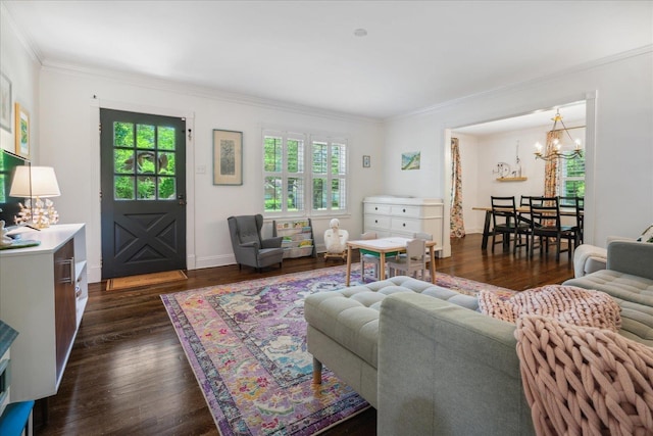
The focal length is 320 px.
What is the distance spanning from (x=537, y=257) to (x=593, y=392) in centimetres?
577

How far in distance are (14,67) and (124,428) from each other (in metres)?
3.24

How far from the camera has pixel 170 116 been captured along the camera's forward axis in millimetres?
4426

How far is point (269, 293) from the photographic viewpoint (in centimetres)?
348

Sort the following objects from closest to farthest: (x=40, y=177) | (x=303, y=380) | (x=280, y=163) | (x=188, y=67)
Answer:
1. (x=303, y=380)
2. (x=40, y=177)
3. (x=188, y=67)
4. (x=280, y=163)

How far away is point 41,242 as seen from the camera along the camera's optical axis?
1868 millimetres

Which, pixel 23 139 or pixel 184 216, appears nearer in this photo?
pixel 23 139

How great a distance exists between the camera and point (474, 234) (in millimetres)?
8492

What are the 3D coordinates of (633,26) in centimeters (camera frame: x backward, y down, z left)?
(-290, -172, -275)

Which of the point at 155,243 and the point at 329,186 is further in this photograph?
the point at 329,186

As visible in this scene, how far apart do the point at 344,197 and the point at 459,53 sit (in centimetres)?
326

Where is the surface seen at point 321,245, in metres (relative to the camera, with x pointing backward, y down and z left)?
(-5.89, 0.50, 0.08)

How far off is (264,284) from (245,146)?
231cm

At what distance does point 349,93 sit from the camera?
4.84 m

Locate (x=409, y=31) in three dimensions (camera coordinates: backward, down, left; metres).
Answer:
(-2.99, -1.73, -0.77)

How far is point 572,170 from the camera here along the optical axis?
7004mm

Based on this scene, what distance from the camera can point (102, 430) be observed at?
152 centimetres

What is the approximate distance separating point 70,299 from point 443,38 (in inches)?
146

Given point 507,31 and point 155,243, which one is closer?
point 507,31

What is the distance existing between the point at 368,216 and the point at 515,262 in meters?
2.57

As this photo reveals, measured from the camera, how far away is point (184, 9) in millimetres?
2666

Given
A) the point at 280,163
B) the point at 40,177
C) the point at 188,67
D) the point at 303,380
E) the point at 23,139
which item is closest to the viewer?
the point at 303,380

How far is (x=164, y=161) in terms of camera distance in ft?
14.4
